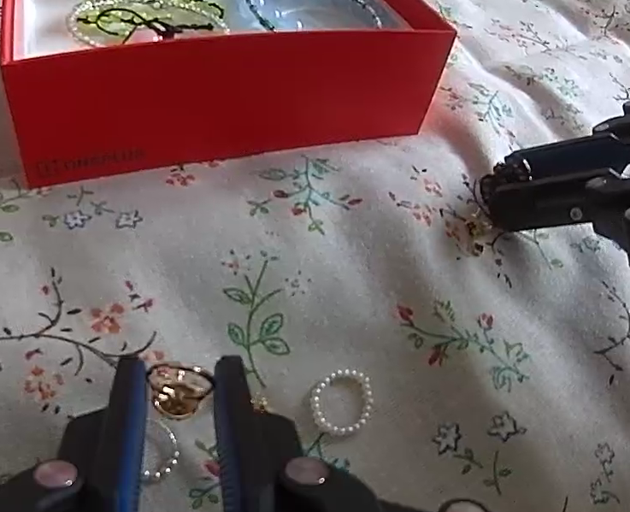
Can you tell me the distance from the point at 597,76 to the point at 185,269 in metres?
0.319

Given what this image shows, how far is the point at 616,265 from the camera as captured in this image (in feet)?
0.680

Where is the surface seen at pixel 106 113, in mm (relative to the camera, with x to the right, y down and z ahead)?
(-69, -49, 163)

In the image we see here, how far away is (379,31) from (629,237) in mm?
115

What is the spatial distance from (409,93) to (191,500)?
0.178 m

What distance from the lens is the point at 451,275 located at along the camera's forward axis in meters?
0.187

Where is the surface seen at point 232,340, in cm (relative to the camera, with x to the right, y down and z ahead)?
(-2.5, 2.6, 15.8)

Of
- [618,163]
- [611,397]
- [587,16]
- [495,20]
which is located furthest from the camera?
[587,16]

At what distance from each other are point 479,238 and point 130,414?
158 mm

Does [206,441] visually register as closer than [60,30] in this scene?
Yes

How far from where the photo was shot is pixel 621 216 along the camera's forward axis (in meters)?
0.153

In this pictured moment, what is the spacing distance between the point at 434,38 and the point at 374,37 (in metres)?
0.030

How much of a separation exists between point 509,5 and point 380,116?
23.9cm

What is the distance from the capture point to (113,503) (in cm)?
6.9

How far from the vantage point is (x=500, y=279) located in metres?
0.196

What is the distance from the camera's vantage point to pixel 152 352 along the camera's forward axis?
146 millimetres

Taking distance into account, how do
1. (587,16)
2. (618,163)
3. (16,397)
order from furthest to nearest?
(587,16) > (618,163) > (16,397)

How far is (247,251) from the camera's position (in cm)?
17.5

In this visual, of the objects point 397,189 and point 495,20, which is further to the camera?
point 495,20

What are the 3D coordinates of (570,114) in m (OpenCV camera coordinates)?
(0.155, -0.078, 0.278)

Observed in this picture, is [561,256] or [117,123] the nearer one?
[117,123]

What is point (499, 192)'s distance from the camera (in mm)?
199

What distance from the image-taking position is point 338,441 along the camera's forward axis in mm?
148
